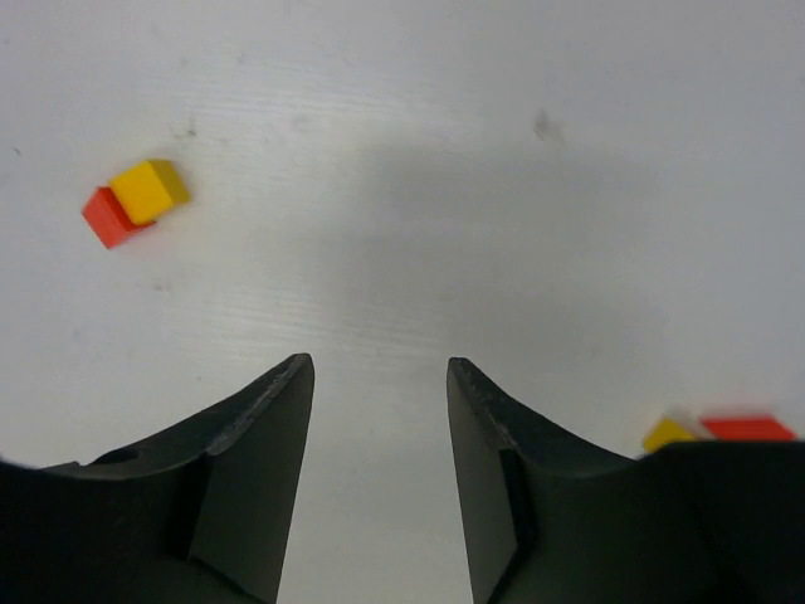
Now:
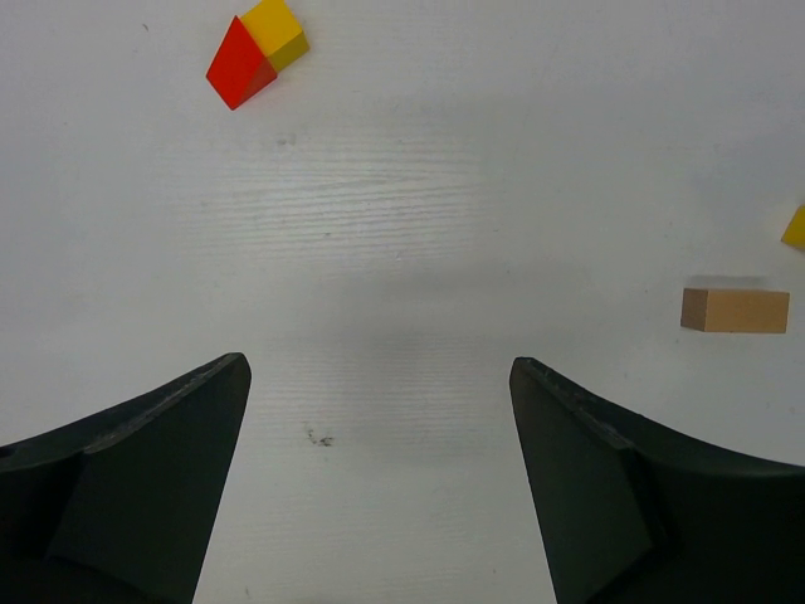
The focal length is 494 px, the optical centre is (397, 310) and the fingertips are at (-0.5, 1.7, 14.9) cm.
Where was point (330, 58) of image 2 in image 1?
[210, 207]
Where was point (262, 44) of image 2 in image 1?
[129, 210]
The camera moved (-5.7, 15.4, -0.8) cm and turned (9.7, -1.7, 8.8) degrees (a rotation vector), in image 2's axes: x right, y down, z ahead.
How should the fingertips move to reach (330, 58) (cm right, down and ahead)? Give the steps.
In image 1: (210, 207)
Lens distortion: small
Corrected for the turn = (210, 207) rotated by (-9.7, 1.7, -8.8) degrees = (222, 320)
Disparity in y = 320 - 58 = 262 px
Pixels from centre = 320 - 310 = 10 px
Depth = (focal length × move down - pixels from centre × move ahead) / disparity = (494 × 15.4 - 10 × (-0.8)) / 262 = (7607.6 - (-8)) / 262 = 7615.6 / 262 = 29.1 cm
Right of the camera ≈ -4.0 cm
Down from the camera ≈ -15.0 cm
Offset = (right, down, depth) - fingertips = (-4.0, -15.0, 29.1) - (-0.5, 1.7, 14.9) = (-3.5, -16.7, 14.2) cm
Between the fingers? no
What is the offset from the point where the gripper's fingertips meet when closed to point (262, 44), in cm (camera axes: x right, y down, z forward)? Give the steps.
In image 1: (129, 210)
Lens distortion: small
Corrected for the turn = (129, 210) rotated by (-9.7, 1.7, -8.8) degrees = (145, 335)
Disparity in y = 335 - 44 = 291 px
Pixels from centre = 335 - 310 = 25 px
Depth = (focal length × move down - pixels from centre × move ahead) / disparity = (494 × 15.4 - 25 × (-0.8)) / 291 = (7607.6 - (-20)) / 291 = 7627.6 / 291 = 26.2 cm
Right of the camera ≈ -7.3 cm
Down from the camera ≈ -14.3 cm
Offset = (right, down, depth) - fingertips = (-7.3, -14.3, 26.2) - (-0.5, 1.7, 14.9) = (-6.8, -16.0, 11.3) cm
Between the fingers? no
